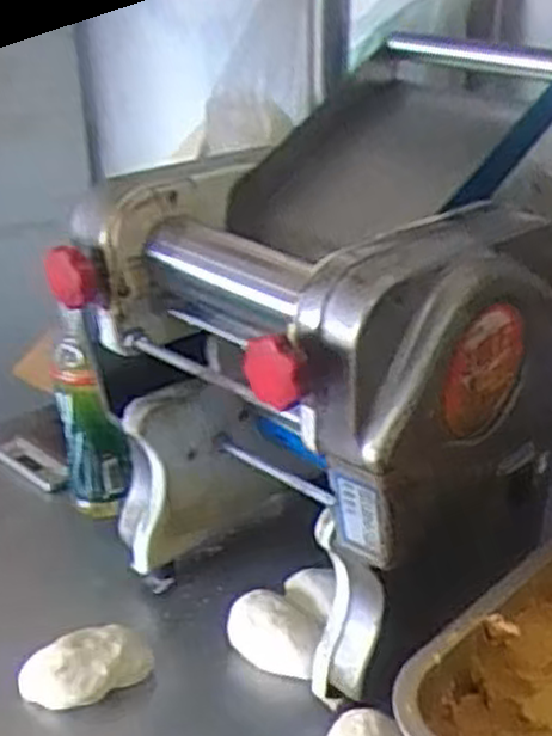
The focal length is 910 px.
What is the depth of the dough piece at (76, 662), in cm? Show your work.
Edges: (20, 696), (144, 639)
Real span ≈ 10.4 cm
Span in the image = √((144 − 20)² + (696 − 639)²) = 136 px
Depth = focal length × real span / span in the image = 910 × 10.4 / 136 = 69.6 cm
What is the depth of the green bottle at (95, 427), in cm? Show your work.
Edges: (72, 310), (106, 517)
Real span ≈ 19.8 cm
Span in the image = √((106 − 72)² + (517 − 310)²) = 210 px
Depth = focal length × real span / span in the image = 910 × 19.8 / 210 = 85.8 cm
